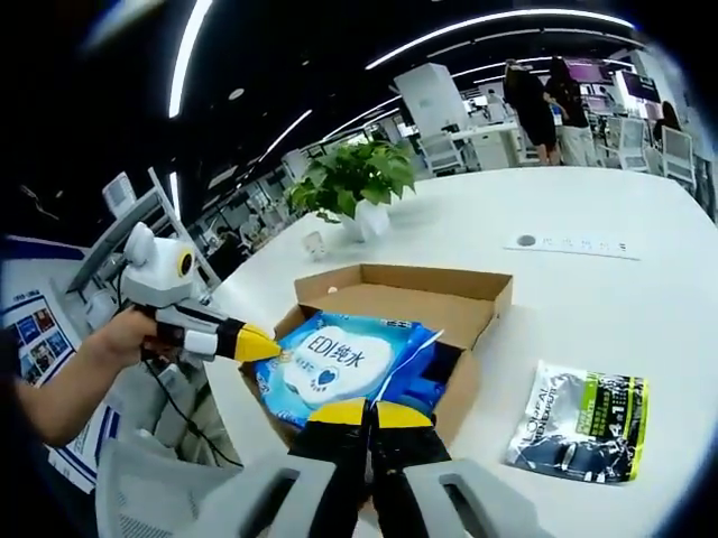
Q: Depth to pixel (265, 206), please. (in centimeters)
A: Its depth is about 560.3 centimeters.
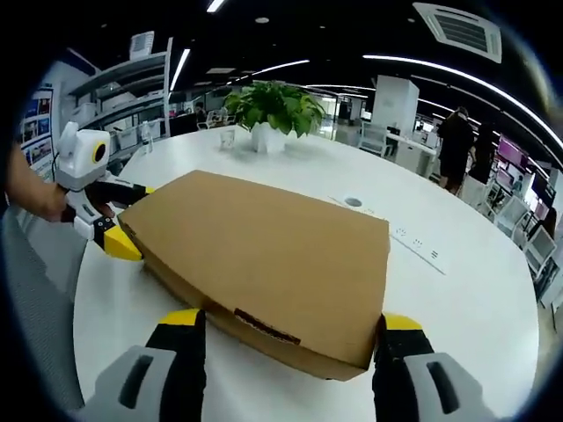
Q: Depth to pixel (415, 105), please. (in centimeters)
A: Its depth is about 364.8 centimeters.
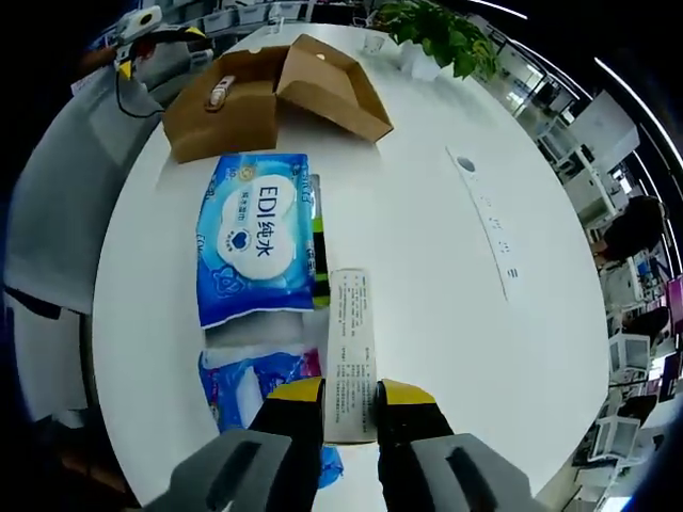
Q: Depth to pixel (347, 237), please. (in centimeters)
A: Its depth is about 24.1 centimeters.
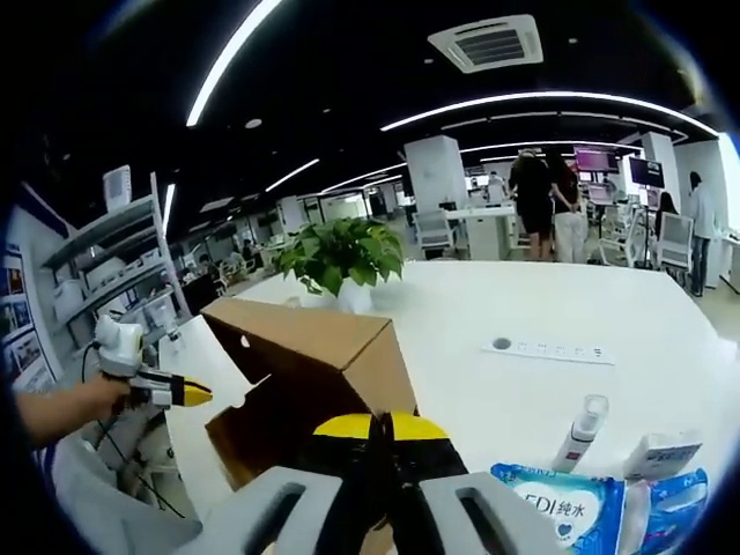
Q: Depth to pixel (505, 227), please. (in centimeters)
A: Its depth is about 296.0 centimeters.
